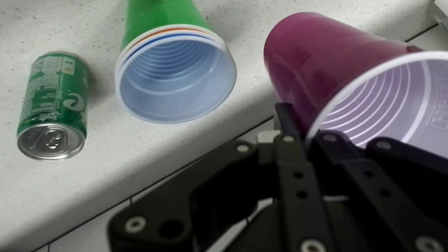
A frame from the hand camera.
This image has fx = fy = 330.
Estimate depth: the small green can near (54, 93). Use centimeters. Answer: 30.5 cm
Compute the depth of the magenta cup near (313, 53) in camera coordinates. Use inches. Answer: 6.2 in
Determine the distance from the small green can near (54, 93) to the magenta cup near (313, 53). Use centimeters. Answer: 25.2 cm
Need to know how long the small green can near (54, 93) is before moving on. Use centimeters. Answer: 11.2 cm
